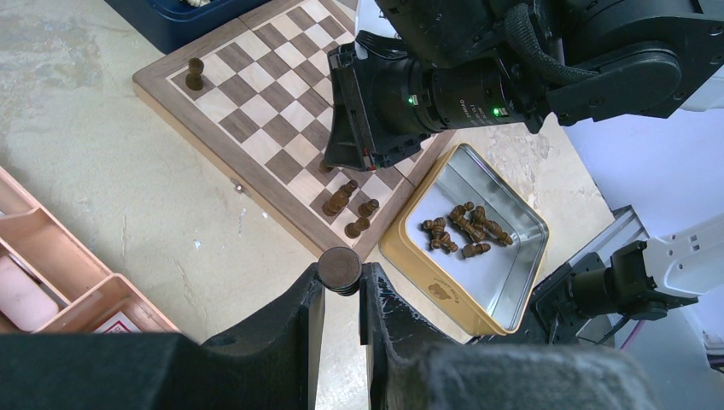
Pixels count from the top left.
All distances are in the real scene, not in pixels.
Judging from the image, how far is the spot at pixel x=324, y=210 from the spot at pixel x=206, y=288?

Approximately 13.4 centimeters.

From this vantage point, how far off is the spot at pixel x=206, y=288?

Approximately 33.2 centimeters.

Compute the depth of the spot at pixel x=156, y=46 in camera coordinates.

Approximately 38.5 centimeters.

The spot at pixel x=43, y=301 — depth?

Approximately 23.5 centimeters.

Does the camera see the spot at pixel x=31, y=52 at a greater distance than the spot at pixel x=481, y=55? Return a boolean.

True

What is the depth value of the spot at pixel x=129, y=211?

Approximately 32.4 centimeters.

